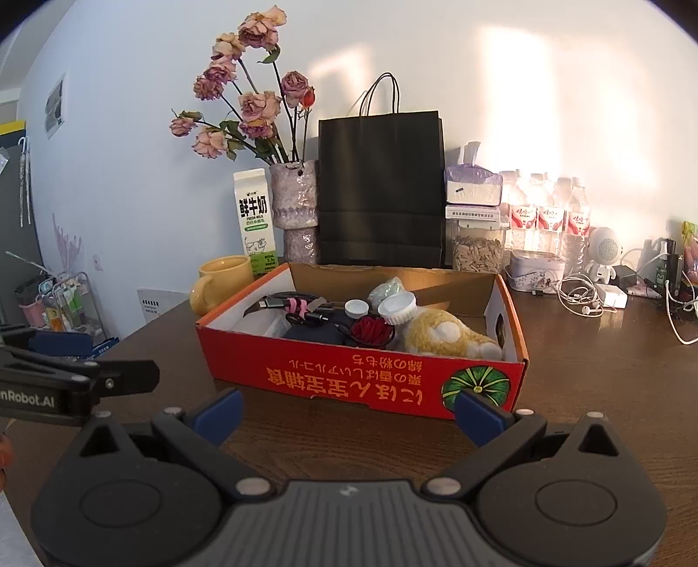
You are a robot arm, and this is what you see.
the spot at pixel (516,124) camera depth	0.53 m
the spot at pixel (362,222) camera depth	0.64 m
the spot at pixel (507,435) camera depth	0.07 m
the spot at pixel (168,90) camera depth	0.77 m
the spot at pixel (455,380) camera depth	0.26 m
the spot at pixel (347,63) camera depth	0.59 m
